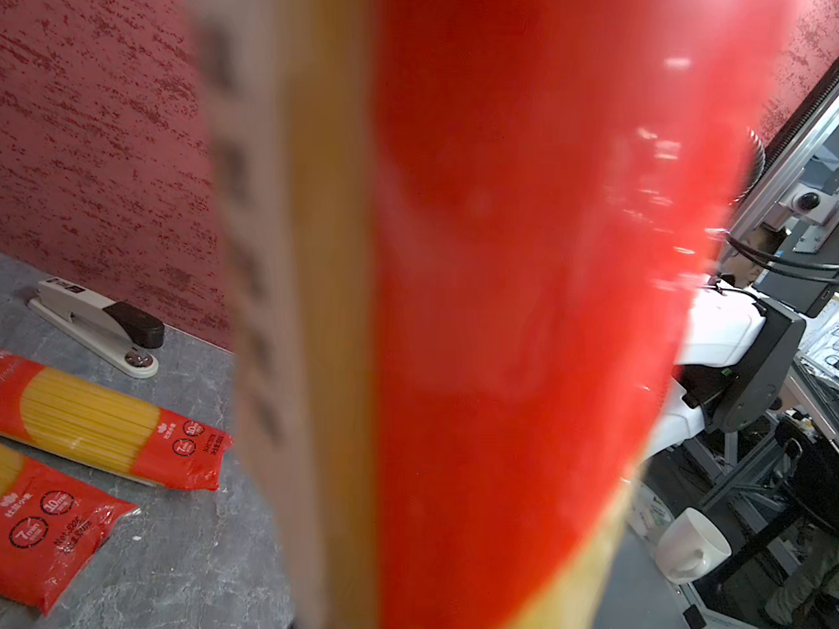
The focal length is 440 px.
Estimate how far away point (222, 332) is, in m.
0.678
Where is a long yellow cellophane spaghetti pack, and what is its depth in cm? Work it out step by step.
Position in the image: (11, 396)
Edges: (19, 440), (45, 366)
Span in the image = √((45 - 19)² + (440 - 366)²) = 78 px
True span ≈ 7.1 cm
Distance from the camera = focal length × true span / span in the image = 440 × 7.1 / 78 = 40.1 cm
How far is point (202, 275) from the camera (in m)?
0.638
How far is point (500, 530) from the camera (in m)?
0.107
